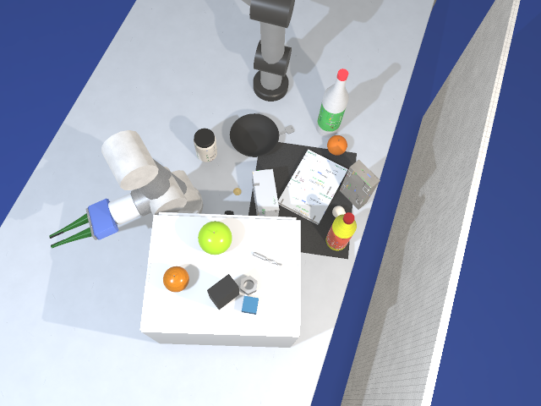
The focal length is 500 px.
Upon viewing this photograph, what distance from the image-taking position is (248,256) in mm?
1233

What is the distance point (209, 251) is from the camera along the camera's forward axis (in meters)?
1.184

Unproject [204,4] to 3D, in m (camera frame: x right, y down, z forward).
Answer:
(-0.242, -0.733, 1.846)

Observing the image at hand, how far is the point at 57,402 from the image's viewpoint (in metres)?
1.333

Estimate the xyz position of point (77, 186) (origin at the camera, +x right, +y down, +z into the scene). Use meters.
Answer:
(-0.605, -0.051, 1.561)

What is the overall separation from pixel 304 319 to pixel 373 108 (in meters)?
0.755

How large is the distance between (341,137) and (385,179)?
38.14 inches

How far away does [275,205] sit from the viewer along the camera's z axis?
147.4cm

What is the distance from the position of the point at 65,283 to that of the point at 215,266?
521 millimetres

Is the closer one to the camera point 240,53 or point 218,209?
point 218,209

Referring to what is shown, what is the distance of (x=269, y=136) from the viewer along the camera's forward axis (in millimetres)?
1644

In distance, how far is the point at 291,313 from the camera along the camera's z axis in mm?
1187

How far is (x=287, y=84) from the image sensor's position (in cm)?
169.4

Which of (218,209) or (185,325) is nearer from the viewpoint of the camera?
(185,325)

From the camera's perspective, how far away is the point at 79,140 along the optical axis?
63.76 inches

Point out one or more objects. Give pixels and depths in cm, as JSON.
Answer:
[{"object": "jar", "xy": [205, 145], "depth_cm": 151.1}, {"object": "bowl", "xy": [254, 135], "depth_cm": 164.8}, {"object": "block", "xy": [249, 304], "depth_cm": 116.9}, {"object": "box", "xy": [359, 184], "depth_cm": 145.3}]

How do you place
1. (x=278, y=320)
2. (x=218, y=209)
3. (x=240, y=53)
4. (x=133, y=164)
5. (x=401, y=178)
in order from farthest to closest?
(x=401, y=178)
(x=240, y=53)
(x=218, y=209)
(x=278, y=320)
(x=133, y=164)

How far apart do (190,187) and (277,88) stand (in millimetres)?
493
